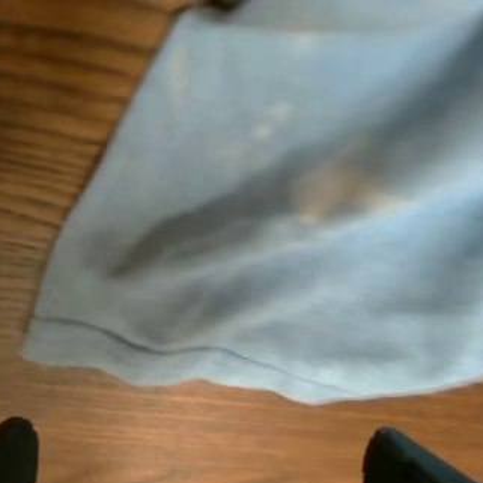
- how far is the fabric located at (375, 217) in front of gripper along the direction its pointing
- Still 0.061 m.
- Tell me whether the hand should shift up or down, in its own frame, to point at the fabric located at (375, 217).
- The gripper should go up.
